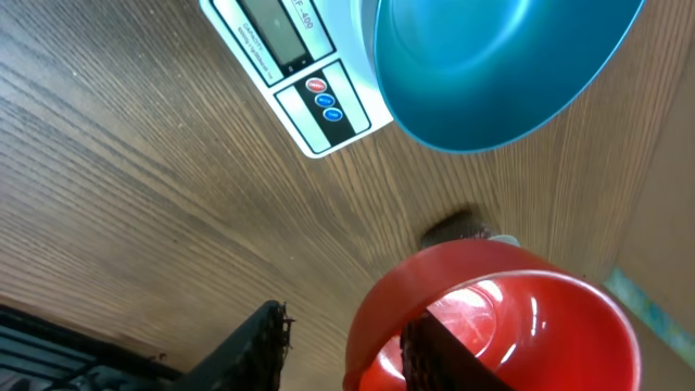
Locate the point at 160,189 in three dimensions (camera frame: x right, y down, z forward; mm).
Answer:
(-158, -6, 294)

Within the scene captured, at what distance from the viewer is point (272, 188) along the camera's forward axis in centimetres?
33.1

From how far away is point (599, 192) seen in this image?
1.779ft

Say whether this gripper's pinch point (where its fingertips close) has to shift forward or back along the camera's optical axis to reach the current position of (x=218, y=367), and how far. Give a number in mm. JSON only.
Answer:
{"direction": "back", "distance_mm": 35}

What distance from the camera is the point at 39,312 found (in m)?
0.335

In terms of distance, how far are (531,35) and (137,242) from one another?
0.367 m

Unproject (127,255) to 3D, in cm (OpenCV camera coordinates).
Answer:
(-20.6, 5.5, 32.6)

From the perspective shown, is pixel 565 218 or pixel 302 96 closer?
pixel 302 96

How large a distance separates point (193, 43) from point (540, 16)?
0.239 metres

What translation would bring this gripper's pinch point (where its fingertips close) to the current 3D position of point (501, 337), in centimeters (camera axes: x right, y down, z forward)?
(6.0, 2.1, 4.0)

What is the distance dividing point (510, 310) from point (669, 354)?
890 millimetres

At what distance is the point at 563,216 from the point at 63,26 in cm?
62.8

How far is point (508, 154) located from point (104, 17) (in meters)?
0.395

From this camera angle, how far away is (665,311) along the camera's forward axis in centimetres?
69.5

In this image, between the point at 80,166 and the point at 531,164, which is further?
the point at 531,164

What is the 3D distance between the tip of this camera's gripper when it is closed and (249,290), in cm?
34.7

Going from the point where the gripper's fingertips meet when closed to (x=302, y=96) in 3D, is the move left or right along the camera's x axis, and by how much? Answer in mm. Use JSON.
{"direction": "left", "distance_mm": 34}

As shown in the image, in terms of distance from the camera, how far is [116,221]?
0.299 meters

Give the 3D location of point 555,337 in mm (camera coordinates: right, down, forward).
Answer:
(74, 50, 125)

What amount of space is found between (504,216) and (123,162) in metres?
0.456

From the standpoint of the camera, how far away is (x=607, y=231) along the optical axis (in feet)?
2.121

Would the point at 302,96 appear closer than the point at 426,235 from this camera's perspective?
Yes

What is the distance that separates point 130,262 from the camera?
33.2cm

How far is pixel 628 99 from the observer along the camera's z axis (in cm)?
42.0

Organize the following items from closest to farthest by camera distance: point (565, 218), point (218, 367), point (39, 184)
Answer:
point (218, 367) < point (39, 184) < point (565, 218)

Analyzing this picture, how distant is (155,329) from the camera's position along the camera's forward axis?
1.329ft

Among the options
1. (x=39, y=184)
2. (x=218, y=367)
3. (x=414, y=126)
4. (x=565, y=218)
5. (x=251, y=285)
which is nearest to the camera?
(x=218, y=367)
